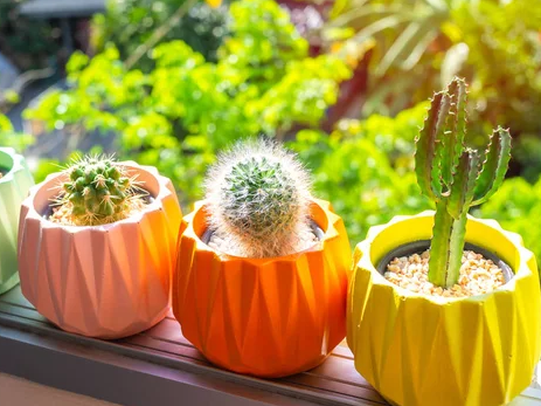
Q1. distance the coral orange planter near (262,298) and the columnar cactus near (456,177)
In inches, please. A rough figure will do.
A1. Close to 5 inches.

Q2. What's the real length of the columnar cactus near (456,177), longest dimension (inches)? A rough figure will do.
A2. About 4 inches.

Q3. the coral orange planter near (262,298) how wide
In inches, please. A rough figure will do.
A3. It measures about 4 inches.

